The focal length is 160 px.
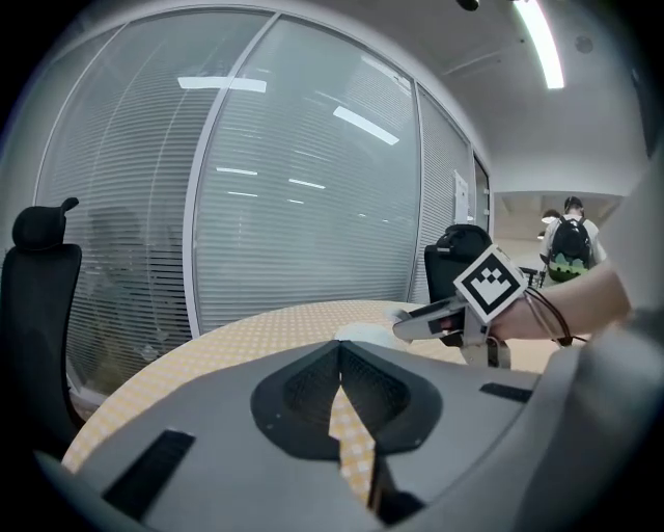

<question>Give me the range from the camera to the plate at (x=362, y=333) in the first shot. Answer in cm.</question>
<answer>34.9 cm</answer>
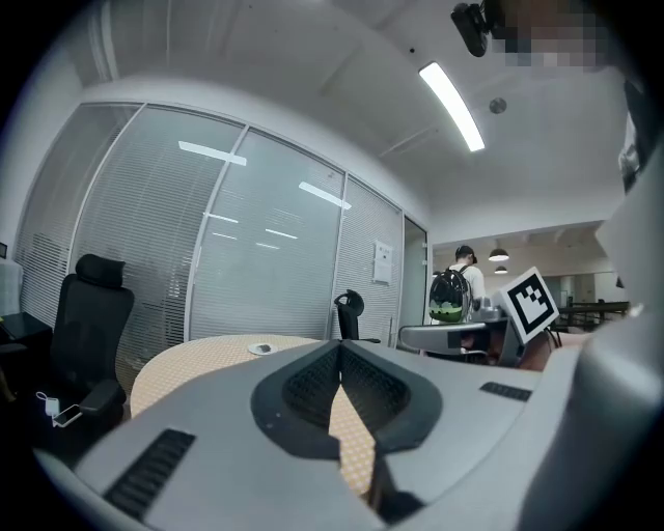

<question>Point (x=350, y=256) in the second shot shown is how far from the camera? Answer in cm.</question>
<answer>152.5 cm</answer>
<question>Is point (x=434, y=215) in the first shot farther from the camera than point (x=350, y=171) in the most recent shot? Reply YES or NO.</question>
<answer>NO</answer>
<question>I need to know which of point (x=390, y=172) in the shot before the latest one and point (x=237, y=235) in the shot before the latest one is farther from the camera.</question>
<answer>Point (x=390, y=172) in the shot before the latest one</answer>
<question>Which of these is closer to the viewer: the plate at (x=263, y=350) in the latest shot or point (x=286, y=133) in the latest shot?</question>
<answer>The plate at (x=263, y=350) in the latest shot</answer>
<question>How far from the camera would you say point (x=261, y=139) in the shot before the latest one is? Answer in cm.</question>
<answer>44.4 cm</answer>
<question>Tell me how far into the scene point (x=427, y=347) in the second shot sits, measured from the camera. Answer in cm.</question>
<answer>14.5 cm</answer>
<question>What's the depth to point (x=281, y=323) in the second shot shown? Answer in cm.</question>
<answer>111.3 cm</answer>
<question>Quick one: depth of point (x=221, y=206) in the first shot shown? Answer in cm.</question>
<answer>43.6 cm</answer>
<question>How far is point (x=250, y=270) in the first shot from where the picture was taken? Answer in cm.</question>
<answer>51.4 cm</answer>
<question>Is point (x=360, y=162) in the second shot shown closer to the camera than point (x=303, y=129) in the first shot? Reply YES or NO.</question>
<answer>NO</answer>
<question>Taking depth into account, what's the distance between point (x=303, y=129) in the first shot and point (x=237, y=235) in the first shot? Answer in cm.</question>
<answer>48.0 cm</answer>
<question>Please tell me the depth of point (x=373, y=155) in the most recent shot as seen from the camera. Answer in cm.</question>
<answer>189.7 cm</answer>
